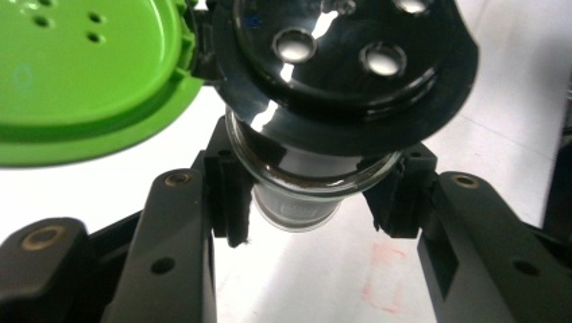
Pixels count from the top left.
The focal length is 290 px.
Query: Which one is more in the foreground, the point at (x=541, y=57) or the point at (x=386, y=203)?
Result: the point at (x=386, y=203)
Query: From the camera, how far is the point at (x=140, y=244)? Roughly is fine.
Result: ~6 centimeters
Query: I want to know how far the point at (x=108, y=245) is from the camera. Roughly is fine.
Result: ~7 centimeters
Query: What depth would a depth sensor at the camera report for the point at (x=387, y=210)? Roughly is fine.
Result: ~9 centimeters
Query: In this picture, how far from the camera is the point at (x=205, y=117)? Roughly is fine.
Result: ~26 centimeters
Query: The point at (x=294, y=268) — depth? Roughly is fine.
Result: ~22 centimeters
